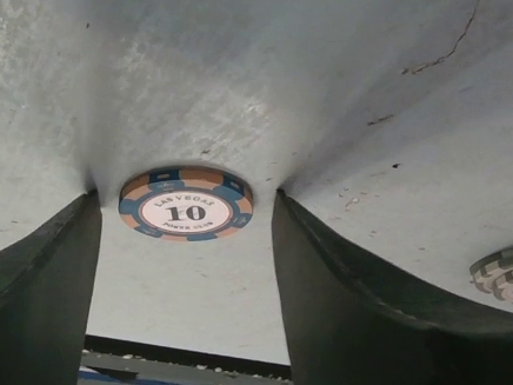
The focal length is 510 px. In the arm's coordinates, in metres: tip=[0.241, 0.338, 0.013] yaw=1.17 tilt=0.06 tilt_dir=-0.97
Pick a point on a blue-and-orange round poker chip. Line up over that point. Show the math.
Blue-and-orange round poker chip: pixel (184, 203)
Spot straight below the gripper: (184, 202)
Error right in the image: about 0.000 m
Error up in the image: about 0.005 m
Image right, in the arm's axes = (cos(yaw), sin(yaw)) = (cos(1.17), sin(1.17)) = (0.390, 0.921)
Image up, in the arm's axes = (-sin(yaw), cos(yaw)) = (-0.921, 0.390)
Move = error right * image right + error up * image up = 0.000 * (0.390, 0.921) + 0.005 * (-0.921, 0.390) = (-0.005, 0.002) m
Target = tip + move = (0.241, 0.338) + (-0.005, 0.002) = (0.236, 0.340) m
Distance to move = sqrt((-0.005)^2 + 0.002^2) = 0.005 m
Lined up before moving (within 0.02 m)? 0.005 < 0.02, so yes
